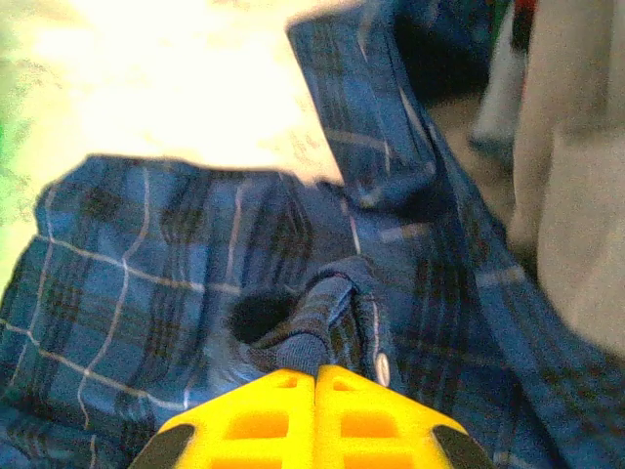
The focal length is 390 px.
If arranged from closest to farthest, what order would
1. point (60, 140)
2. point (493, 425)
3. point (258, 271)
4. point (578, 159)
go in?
point (578, 159) → point (493, 425) → point (258, 271) → point (60, 140)

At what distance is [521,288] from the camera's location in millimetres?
164

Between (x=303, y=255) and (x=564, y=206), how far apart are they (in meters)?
0.199

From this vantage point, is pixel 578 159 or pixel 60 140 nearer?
pixel 578 159

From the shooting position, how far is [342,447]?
0.058 metres

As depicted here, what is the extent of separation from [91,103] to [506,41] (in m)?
0.434

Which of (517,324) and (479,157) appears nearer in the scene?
(517,324)

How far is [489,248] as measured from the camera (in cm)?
17.7

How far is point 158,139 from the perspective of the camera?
394 millimetres

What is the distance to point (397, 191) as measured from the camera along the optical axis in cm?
25.2

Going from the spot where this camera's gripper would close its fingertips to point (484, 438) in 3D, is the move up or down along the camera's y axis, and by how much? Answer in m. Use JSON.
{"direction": "down", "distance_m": 0.082}

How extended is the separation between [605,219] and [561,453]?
0.126 m

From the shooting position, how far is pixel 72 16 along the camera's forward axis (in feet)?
1.404

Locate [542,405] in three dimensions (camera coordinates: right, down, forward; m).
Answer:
(0.108, 0.079, 0.179)

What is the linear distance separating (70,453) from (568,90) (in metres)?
0.457

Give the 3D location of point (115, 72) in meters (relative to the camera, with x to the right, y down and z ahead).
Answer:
(-0.225, -0.189, 0.436)

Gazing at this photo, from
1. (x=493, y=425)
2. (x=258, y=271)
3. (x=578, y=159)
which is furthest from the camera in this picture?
(x=258, y=271)

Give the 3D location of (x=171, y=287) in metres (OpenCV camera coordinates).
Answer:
(-0.127, 0.045, 0.345)

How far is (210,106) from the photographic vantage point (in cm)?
37.5

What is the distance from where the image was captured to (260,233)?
321 mm

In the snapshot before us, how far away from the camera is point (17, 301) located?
43.0 centimetres

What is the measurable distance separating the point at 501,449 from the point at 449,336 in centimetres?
6.8

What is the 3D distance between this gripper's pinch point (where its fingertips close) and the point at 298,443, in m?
0.035

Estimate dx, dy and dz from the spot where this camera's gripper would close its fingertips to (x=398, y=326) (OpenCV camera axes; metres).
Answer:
(0.060, 0.026, 0.174)

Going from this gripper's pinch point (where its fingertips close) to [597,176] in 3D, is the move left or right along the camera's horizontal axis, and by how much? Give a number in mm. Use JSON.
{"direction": "right", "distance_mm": 92}

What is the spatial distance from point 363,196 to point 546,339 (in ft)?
0.449
